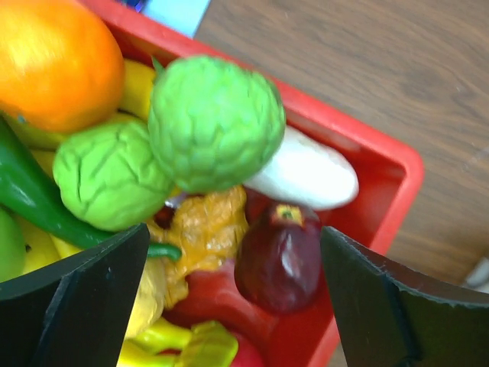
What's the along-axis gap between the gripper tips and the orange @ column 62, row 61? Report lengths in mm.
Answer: 64
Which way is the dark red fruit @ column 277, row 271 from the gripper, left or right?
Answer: right
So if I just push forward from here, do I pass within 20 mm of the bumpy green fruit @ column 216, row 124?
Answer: nope
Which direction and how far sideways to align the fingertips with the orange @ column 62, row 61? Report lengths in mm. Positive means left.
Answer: 84
